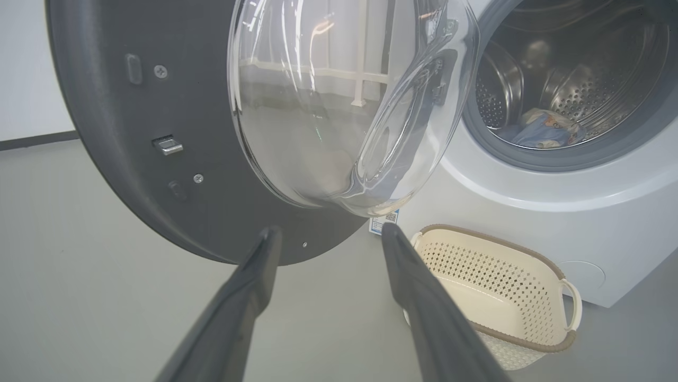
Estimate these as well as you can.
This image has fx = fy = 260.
Straight-line distance, the point at (288,200) to the point at (201,28)? In inches, please. Return JSON.

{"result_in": 6.9}

Judging from the image, how far is the point at (293,14) from the point at (85,294)? In inches, please. Return JSON.

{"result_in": 28.8}

camera to the point at (85,294) distance pls
In inches, please. Return JSON.

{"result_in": 21.4}

In terms of depth, which comes first from the camera: the point at (288,200) or the point at (606,341)? Return JSON.

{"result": "point at (288,200)"}

Less than 2.7 in between the lens and the point at (201,28)? Return JSON.

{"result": false}

From the camera's point of view, which is nearer: the point at (113,318) or the point at (293,14)? Return JSON.

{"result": "point at (293,14)"}

What's the distance to the point at (607,340) from the camera position? In inches, please. Return JSON.

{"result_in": 19.7}

